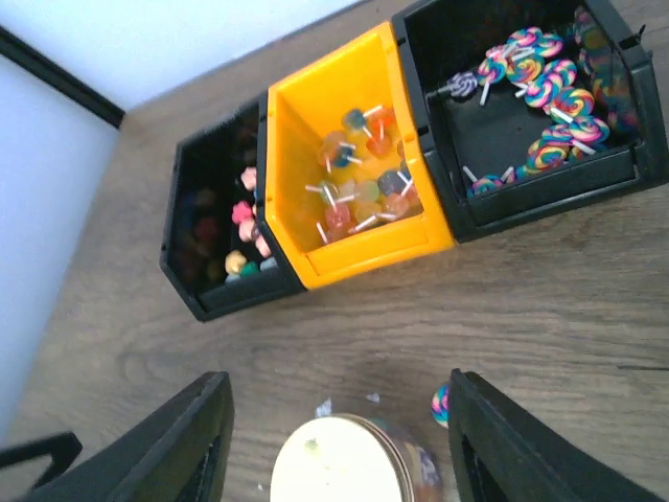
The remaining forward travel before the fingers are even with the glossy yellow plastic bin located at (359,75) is 31.1 cm.
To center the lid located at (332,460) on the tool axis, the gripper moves 0.2 cm to the left and 12.5 cm down.
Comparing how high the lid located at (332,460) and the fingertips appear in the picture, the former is lower.
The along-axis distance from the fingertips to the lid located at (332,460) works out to 8.0 cm.
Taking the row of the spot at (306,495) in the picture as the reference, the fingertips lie above it.
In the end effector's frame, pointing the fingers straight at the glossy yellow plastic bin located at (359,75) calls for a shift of 1.7 cm to the right and 6.0 cm up.
